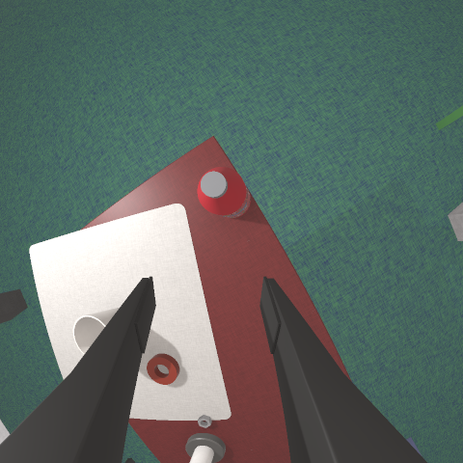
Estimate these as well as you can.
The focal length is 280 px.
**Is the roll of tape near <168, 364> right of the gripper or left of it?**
For the roll of tape near <168, 364>, it's left.

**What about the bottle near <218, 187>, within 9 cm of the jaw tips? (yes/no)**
No

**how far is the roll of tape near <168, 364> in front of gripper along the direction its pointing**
About 24.8 cm.

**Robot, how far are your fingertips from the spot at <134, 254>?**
It measures 43.1 cm.

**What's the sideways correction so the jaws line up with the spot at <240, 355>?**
Estimate: 6.6 cm to the right.

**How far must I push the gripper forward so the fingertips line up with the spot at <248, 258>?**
32.1 cm more.

